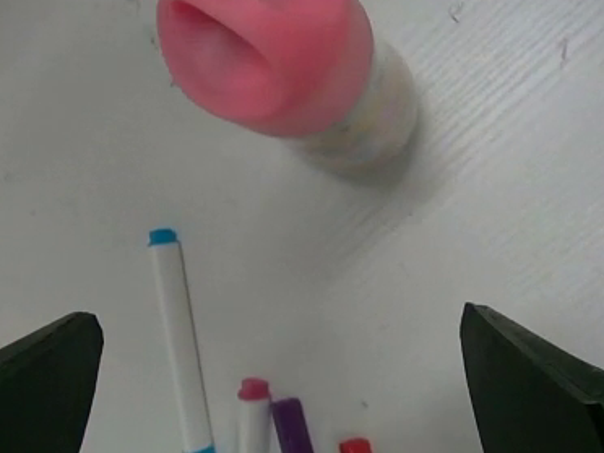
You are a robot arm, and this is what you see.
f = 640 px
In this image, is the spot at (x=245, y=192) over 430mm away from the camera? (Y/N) N
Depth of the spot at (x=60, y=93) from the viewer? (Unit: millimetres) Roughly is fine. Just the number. 290
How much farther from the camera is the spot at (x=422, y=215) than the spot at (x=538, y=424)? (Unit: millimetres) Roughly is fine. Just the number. 143
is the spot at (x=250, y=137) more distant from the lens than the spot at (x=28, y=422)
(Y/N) Y
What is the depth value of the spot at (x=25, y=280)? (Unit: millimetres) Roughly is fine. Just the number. 294
